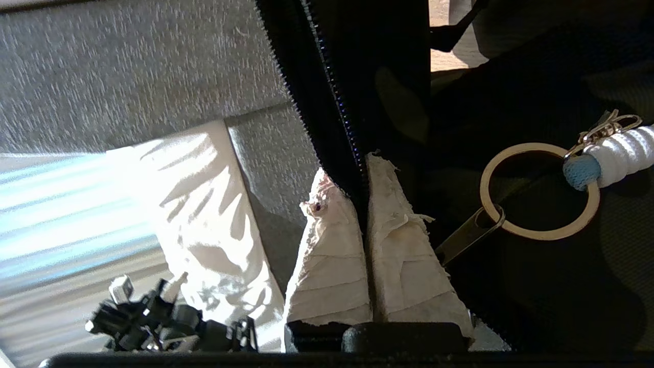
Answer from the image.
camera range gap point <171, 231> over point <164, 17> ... 7.5 inches.
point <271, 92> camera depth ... 28.0 inches.
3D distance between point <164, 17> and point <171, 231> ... 18.9 inches.
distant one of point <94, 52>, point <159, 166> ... Point <159, 166>.
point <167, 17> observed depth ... 24.5 inches.
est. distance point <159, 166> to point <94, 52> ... 10.0 inches.
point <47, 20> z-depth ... 23.0 inches.
